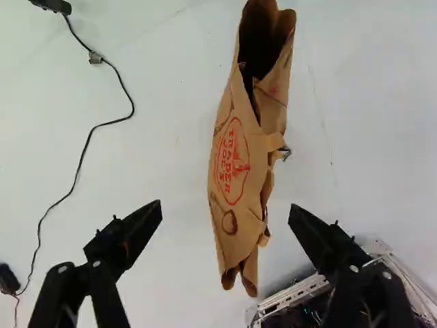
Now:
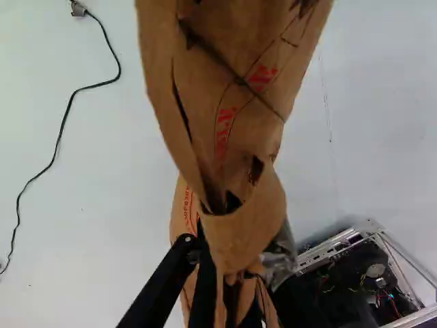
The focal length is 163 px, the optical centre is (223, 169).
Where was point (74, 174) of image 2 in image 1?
[91, 200]
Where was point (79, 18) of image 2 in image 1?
[96, 64]
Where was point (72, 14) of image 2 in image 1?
[90, 61]
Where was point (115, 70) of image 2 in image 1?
[129, 107]
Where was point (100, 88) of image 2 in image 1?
[115, 124]
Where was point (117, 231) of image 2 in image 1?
hidden
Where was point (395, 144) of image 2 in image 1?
[398, 164]
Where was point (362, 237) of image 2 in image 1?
[371, 258]
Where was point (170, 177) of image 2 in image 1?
[179, 201]
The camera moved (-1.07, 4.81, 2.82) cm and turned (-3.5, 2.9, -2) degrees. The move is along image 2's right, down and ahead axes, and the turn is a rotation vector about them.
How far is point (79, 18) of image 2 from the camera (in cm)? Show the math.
Match in image 1: (96, 64)
Lens distortion: too large to triangulate
Estimated depth ≈ 42.9 cm
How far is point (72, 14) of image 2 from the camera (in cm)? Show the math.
Match in image 1: (90, 61)
Lens distortion: too large to triangulate
Estimated depth ≈ 42.3 cm
